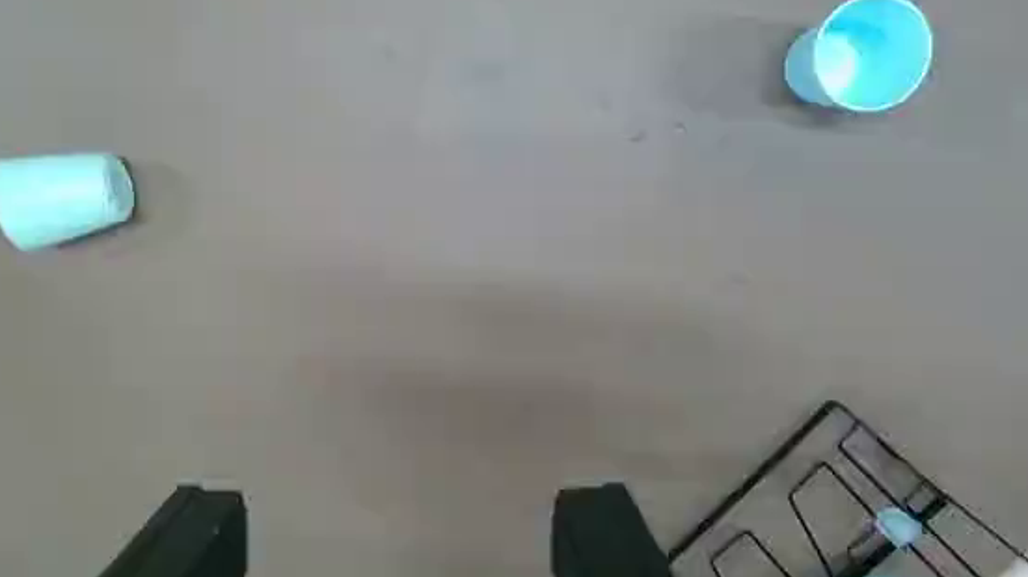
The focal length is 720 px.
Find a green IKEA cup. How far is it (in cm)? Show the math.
Position in the image: (60, 198)
Edges: (59, 155), (67, 242)
Span in the image = √((67 - 59)² + (242 - 155)²) = 87 px
True span ≈ 6.9 cm
Depth = focal length × true span / span in the image = 720 × 6.9 / 87 = 57.1 cm
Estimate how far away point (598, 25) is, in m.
0.562
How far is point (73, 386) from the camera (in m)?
0.638
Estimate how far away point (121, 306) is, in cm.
62.3
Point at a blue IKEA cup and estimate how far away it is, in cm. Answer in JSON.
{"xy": [859, 53], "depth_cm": 53.1}
